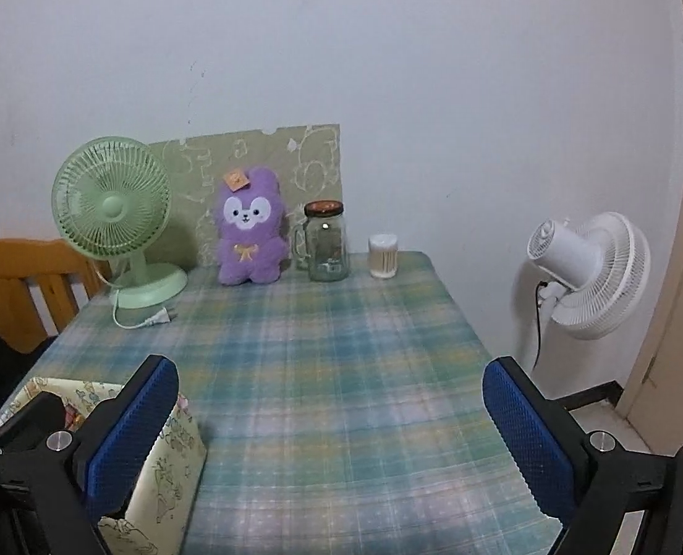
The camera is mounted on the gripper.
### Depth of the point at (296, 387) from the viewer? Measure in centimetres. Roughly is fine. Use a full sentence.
The camera sees the point at (296, 387) at a depth of 46 cm.

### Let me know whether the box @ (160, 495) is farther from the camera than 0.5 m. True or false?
False

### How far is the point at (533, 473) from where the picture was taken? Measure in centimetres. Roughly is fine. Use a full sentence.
The point at (533, 473) sits 8 cm from the camera.

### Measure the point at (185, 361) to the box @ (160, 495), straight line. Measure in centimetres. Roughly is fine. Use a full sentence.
The actual distance between the point at (185, 361) and the box @ (160, 495) is close to 29 cm.

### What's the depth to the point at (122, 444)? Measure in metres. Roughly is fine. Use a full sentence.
The distance between the lens and the point at (122, 444) is 0.07 m.

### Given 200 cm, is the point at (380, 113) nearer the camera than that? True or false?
True

